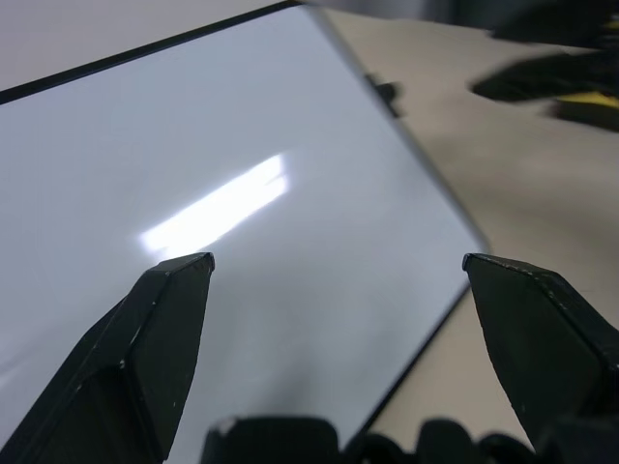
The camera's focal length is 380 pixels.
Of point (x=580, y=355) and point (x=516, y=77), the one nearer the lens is point (x=580, y=355).
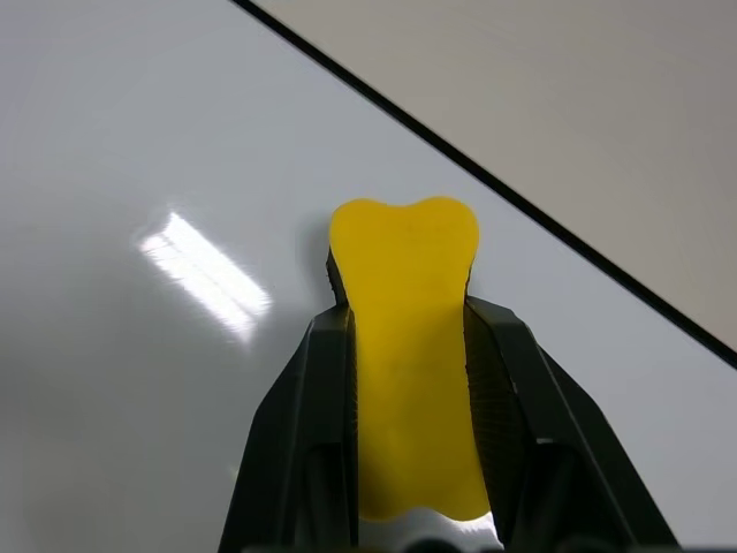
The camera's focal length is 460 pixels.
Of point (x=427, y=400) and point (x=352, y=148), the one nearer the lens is point (x=427, y=400).
